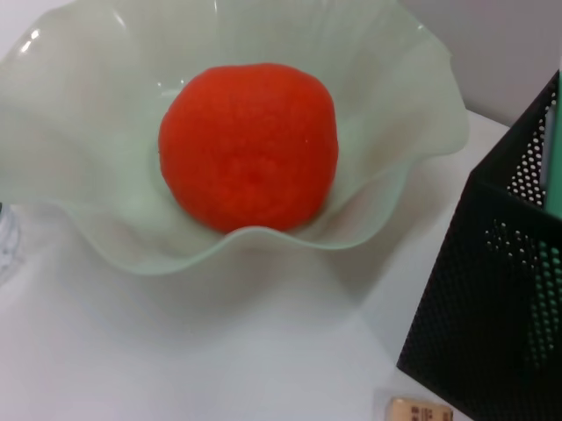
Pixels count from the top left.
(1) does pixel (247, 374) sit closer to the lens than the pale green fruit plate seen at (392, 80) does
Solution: yes
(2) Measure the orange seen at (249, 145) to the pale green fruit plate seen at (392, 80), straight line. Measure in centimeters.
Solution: about 10.4cm
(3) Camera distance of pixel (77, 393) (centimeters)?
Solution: about 20.6cm
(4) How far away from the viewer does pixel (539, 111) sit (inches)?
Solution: about 6.3in
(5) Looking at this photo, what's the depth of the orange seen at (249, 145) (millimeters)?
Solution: about 220mm
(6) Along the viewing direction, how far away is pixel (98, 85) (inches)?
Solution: about 11.3in
